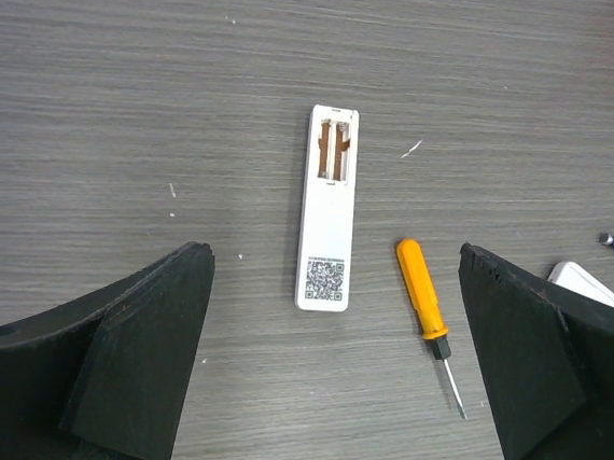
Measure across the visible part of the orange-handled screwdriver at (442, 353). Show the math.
Physical size ≈ 13.8 cm
Edges: (404, 239), (464, 418)
Size in pixels = sqrt((464 - 404)^2 + (418 - 239)^2) = 189 px
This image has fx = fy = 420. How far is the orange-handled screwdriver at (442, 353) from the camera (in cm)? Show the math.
Depth = focal length * physical size / size in pixels = 420 * 13.8 / 189 = 30.7 cm
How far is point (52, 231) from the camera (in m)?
0.275
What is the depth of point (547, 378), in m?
0.088
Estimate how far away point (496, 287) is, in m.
0.117
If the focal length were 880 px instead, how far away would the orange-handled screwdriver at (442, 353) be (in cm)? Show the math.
Depth = focal length * physical size / size in pixels = 880 * 13.8 / 189 = 64.3 cm
